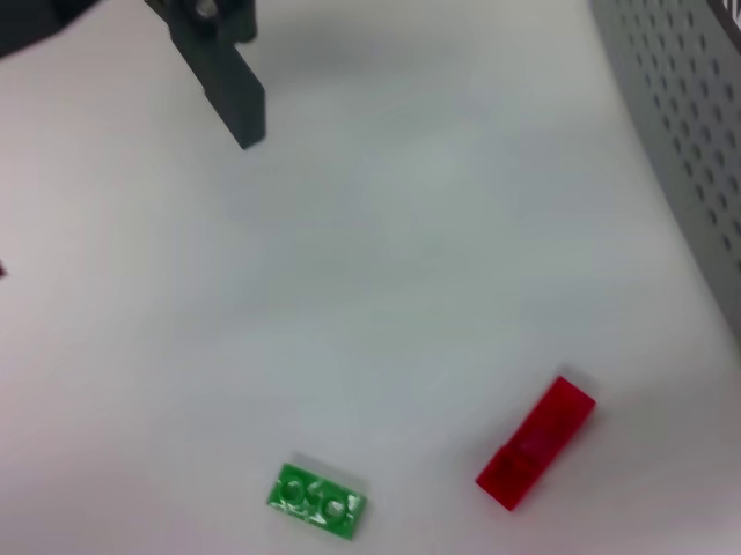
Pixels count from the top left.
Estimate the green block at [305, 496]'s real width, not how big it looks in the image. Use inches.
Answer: About 0.6 inches.
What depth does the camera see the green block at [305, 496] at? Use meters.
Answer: About 0.246 meters.
